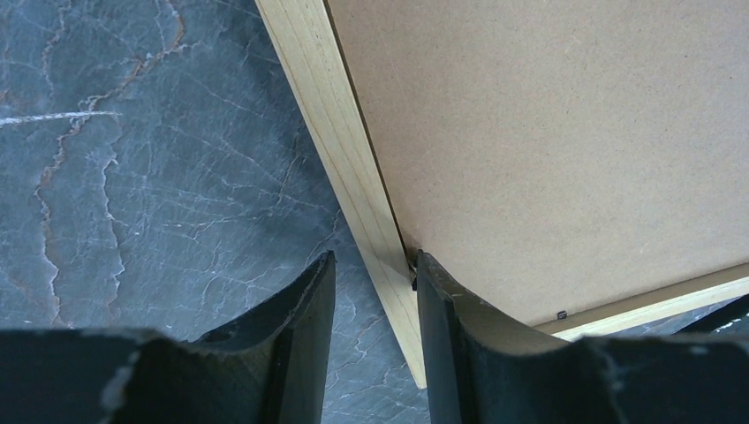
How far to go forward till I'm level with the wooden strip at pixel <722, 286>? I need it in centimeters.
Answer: 1.2
